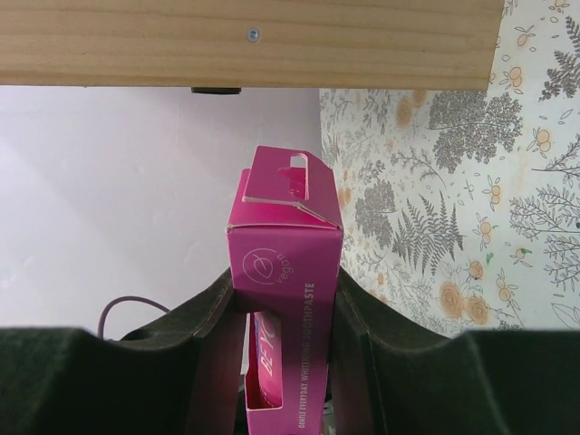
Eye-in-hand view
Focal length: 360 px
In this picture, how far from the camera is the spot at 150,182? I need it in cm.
81.2 cm
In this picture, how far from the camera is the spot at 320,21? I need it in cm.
26.6 cm
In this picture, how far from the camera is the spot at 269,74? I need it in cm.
27.3 cm
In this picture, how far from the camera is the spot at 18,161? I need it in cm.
75.8 cm
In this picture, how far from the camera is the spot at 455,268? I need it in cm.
37.3 cm
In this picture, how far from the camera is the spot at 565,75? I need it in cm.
24.3 cm
